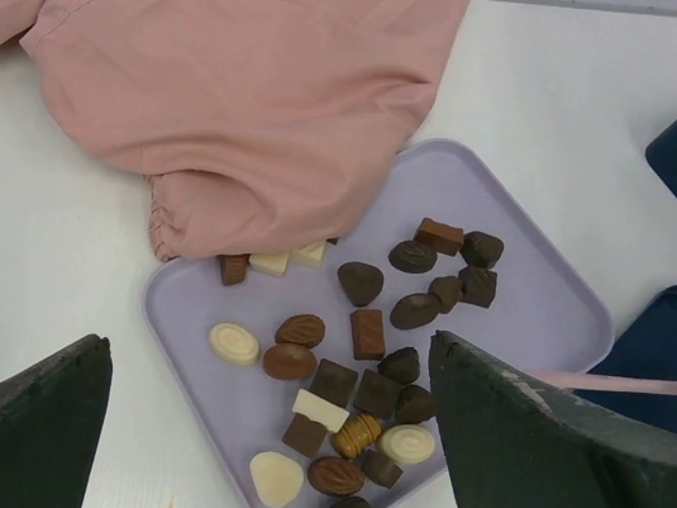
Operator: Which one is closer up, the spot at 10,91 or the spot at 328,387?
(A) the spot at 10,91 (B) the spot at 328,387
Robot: B
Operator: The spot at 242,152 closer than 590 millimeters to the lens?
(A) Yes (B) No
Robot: A
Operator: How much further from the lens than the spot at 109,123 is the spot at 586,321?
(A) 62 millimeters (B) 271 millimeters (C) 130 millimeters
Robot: A
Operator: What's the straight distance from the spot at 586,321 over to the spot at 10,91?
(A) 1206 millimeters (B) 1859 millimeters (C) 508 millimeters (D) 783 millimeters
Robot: C
